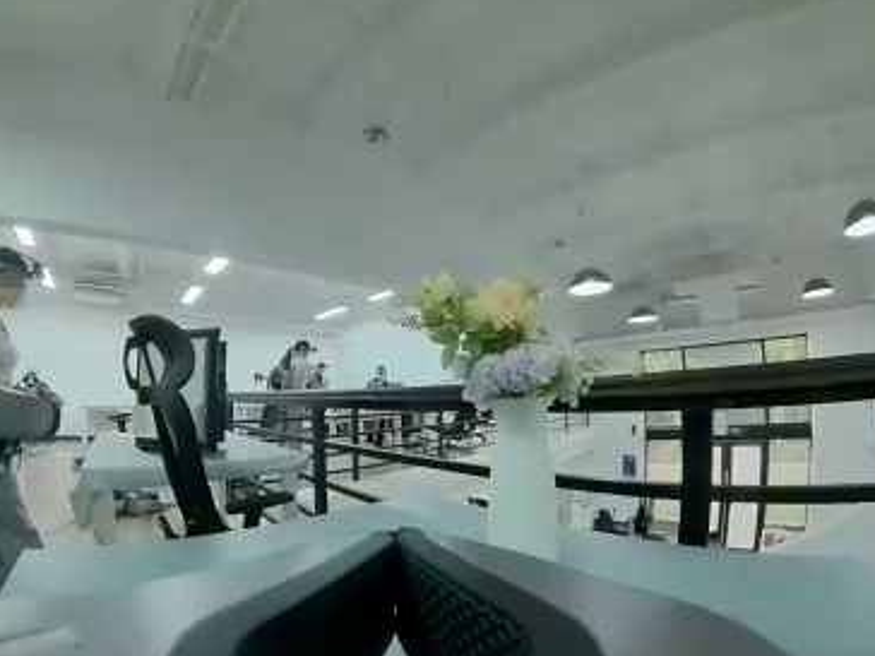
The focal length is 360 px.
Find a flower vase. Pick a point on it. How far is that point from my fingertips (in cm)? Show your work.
Where the fingertips would meet: at (382, 529), depth ≈ 10.7 cm
Flower vase: at (522, 496), depth ≈ 42.7 cm
Ahead = object depth − fingertip depth = 42.7 − 10.7 = 32.0 cm
Right of the fingertips ≈ 15.4 cm
Down from the fingertips ≈ 11.9 cm
Distance = √(ahead² + right² + down²) = √(32.0² + 15.4² + 11.9²) = 37.5 cm
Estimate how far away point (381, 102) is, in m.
2.88
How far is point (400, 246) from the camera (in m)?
4.01
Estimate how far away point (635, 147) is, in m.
3.18
